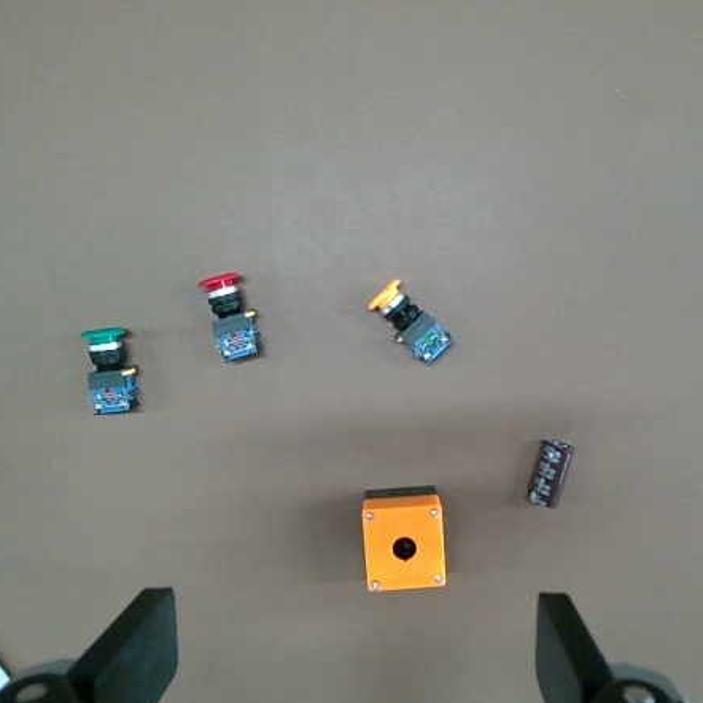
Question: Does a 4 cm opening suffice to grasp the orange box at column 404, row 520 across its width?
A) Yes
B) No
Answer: B) No

